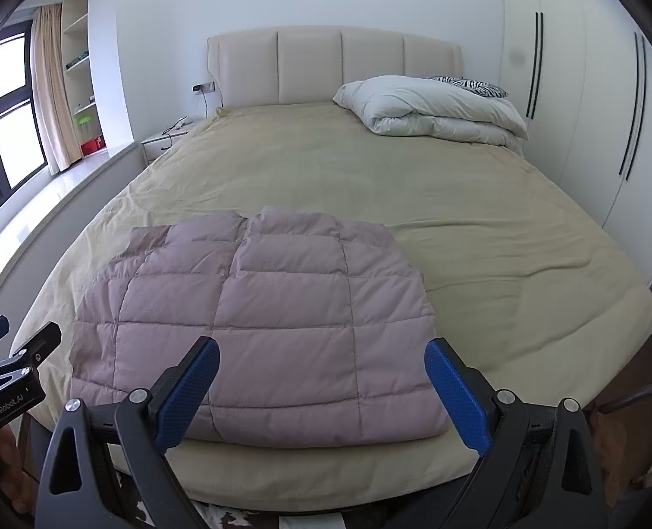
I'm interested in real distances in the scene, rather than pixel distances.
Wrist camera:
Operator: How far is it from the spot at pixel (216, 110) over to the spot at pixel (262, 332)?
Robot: 72.0 inches.
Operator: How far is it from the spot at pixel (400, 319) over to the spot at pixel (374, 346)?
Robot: 1.8 inches.
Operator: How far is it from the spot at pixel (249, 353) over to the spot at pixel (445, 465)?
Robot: 9.8 inches.
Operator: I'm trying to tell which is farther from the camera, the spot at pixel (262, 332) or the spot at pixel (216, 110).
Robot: The spot at pixel (216, 110).
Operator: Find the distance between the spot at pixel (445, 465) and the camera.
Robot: 8.3 inches.
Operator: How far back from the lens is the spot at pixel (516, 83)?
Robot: 54.3 inches.
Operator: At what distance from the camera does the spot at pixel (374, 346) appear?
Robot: 10.6 inches.
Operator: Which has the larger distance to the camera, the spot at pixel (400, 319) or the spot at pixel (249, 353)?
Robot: The spot at pixel (400, 319).
